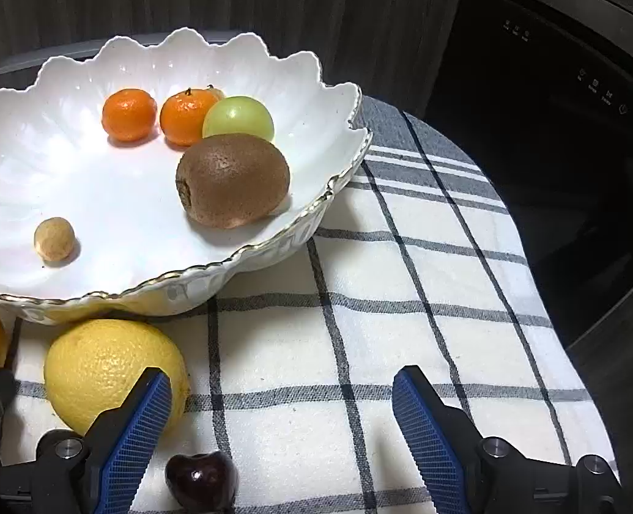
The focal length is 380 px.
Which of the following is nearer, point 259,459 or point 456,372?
point 259,459

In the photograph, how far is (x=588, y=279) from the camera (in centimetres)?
38.8

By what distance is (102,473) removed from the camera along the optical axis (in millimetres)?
62

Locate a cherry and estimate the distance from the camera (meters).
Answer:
(201,478), 0.116 meters

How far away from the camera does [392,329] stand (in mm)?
199

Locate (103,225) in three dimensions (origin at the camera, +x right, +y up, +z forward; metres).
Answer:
(-0.130, 0.020, 0.206)

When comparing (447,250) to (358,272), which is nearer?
(358,272)

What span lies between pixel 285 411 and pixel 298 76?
23.0cm

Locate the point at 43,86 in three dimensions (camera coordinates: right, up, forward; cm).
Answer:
(-22.1, 14.6, 22.8)

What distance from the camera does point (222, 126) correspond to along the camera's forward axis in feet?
0.729

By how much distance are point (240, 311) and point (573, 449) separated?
0.211 metres

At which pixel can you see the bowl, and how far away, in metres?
(43,167), 0.226 metres

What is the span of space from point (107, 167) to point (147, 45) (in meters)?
0.543

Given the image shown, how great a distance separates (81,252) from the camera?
190 mm

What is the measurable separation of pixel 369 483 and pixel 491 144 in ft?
1.951

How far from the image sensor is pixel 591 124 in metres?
0.355

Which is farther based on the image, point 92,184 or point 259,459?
point 92,184

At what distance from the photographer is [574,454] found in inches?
6.27

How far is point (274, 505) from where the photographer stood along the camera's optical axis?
0.432 ft
